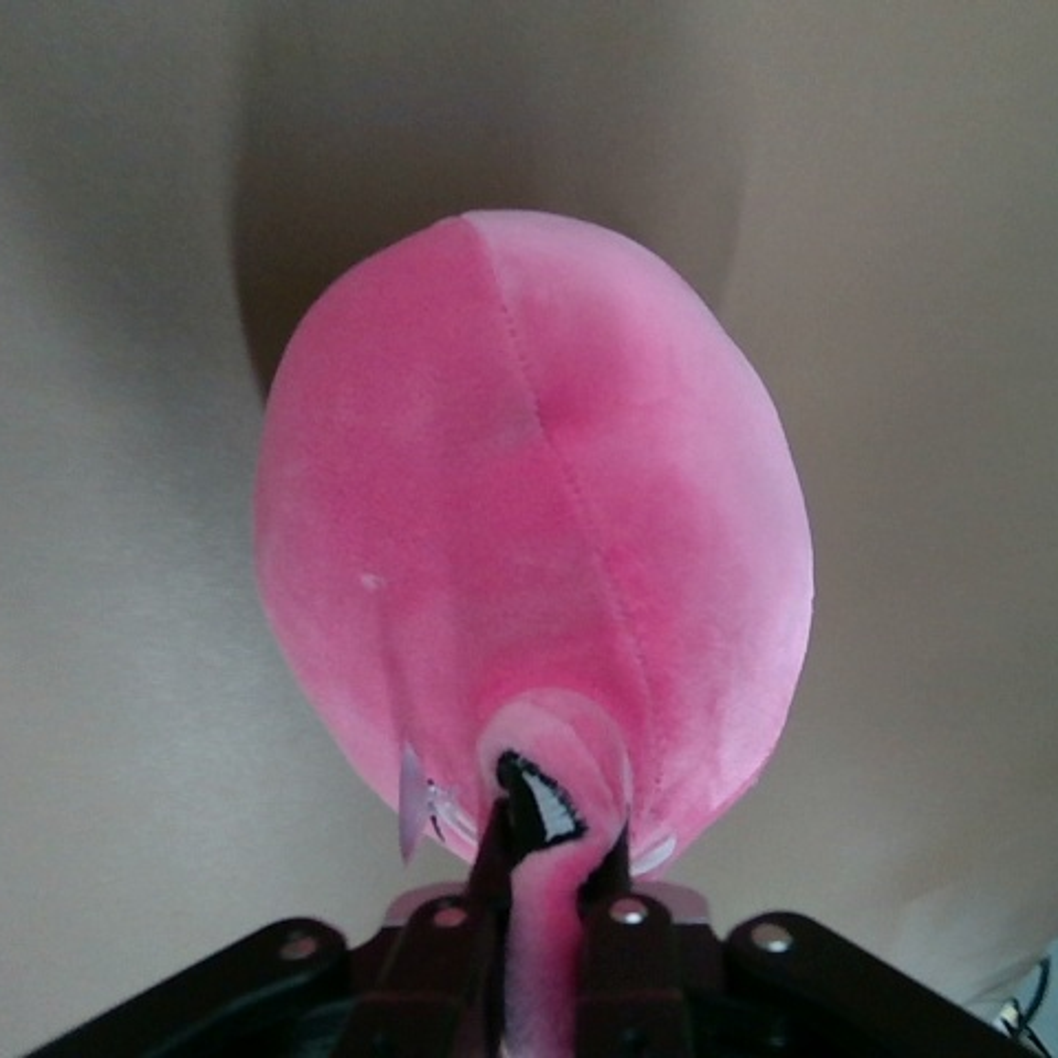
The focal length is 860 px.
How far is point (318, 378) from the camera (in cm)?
16.8
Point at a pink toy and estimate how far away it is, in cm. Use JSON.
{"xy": [534, 545], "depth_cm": 14.8}
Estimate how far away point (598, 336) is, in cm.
16.8
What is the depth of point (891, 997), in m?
0.10
